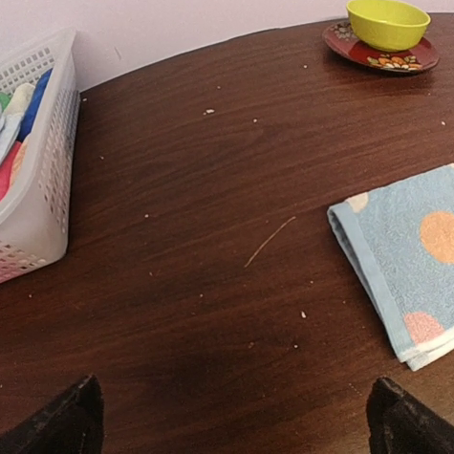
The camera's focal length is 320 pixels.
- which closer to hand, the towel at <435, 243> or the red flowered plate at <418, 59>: the towel
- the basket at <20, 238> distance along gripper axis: 11.5 cm
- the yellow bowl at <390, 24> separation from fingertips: 39.8 cm
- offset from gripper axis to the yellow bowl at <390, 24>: right by 17.9 cm, up by 19.0 cm
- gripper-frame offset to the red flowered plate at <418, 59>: right by 23.7 cm, up by 15.8 cm, forward by 33.1 cm
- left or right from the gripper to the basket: left
